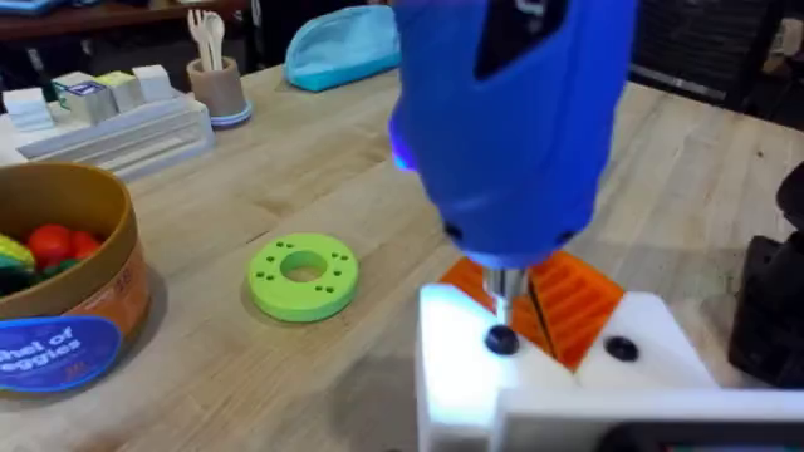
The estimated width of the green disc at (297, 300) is 85 mm.
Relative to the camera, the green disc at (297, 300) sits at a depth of 345 mm.
